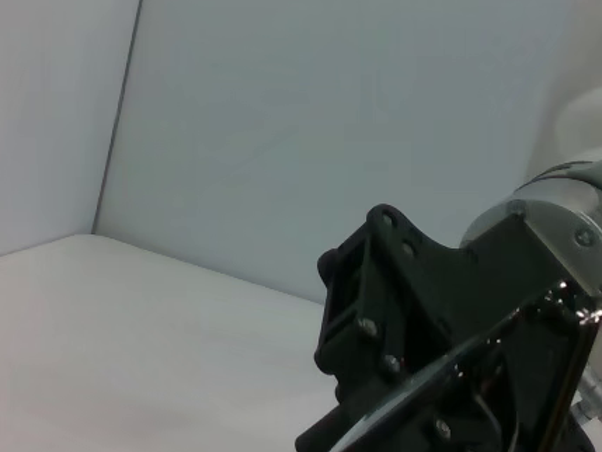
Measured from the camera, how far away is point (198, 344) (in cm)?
64.2

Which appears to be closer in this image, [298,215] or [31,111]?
[31,111]

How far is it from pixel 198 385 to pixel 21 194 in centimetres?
25.5

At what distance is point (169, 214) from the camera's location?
847 mm

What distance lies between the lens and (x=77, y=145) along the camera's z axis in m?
0.782

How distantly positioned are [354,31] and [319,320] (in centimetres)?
26.5

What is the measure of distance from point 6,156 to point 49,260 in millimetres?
113

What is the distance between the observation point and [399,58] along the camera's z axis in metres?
0.766

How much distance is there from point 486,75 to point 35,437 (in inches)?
19.27

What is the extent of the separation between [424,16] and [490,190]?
0.547ft

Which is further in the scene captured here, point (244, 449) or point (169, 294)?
point (169, 294)

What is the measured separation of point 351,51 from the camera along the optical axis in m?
0.774

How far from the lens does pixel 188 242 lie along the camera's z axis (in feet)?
2.779

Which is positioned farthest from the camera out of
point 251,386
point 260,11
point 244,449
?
point 260,11

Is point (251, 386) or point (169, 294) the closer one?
point (251, 386)

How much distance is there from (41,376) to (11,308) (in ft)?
0.356

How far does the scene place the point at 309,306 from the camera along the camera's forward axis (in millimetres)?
812

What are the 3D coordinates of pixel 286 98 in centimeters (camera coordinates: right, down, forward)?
(-1.3, -11.9, 79.7)

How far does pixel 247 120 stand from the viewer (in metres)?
0.810

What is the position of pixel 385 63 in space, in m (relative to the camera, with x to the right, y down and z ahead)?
(0.076, -0.147, 0.769)

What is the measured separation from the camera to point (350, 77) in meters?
0.779

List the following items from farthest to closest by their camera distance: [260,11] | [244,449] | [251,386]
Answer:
[260,11] → [251,386] → [244,449]

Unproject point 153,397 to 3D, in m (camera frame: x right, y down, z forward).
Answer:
(-0.092, 0.107, 0.537)
